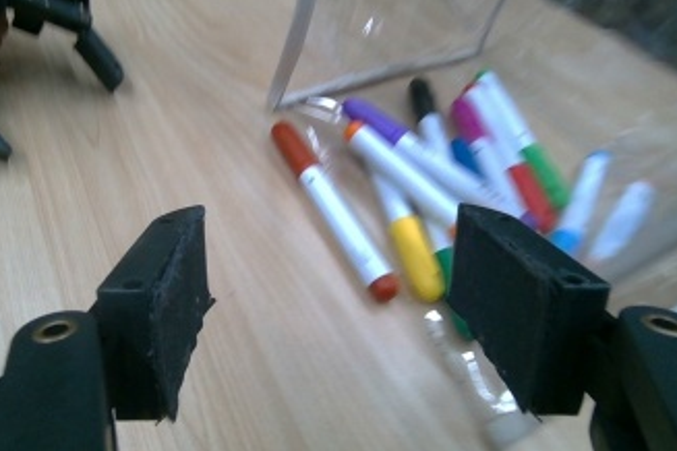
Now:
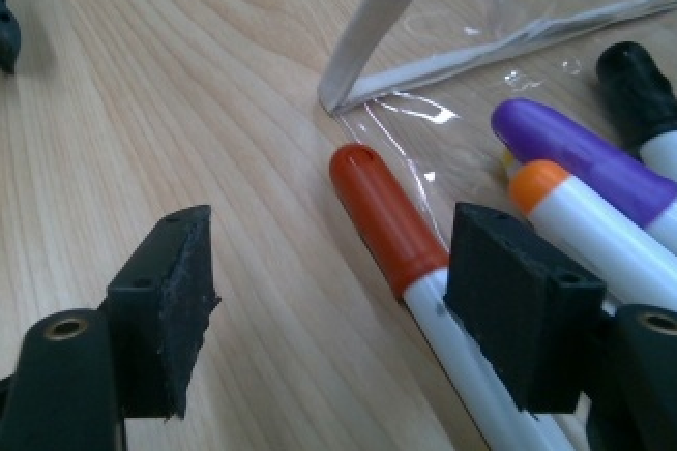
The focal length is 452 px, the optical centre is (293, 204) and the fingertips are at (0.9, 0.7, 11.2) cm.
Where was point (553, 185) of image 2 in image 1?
[358, 127]
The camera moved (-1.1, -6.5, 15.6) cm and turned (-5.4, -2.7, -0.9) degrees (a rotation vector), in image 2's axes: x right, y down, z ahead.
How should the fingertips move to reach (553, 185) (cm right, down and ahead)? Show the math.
In image 1: (358, 127)
Lens distortion: small
With the camera's turn undone = (358, 127) rotated by (5.4, 2.7, 0.9) degrees = (383, 83)
Parallax in x = 383 - 553 = -170 px
Pixels from centre = 383 - 293 = 90 px
Depth = (focal length · move right - pixels from centre · move ahead) / parallax = (452 · (-1.1) - 90 · 15.6) / (-170) = (-497.2 - 1404) / (-170) = -1901.2 / (-170) = 11.2 cm
Right of the camera = (x - centre x) · depth / focal length = (553 - 293) · 11.2 / 452 = 6.4 cm
Down from the camera = (y - centre y) · depth / focal length = (185 - 204) · 11.2 / 452 = -0.5 cm
From the fingertips = (right, down, depth) - fingertips = (6.4, -0.5, 11.2) - (0.9, 0.7, 11.2) = (5.5, -1.2, 0.0) cm
Between the fingers? no
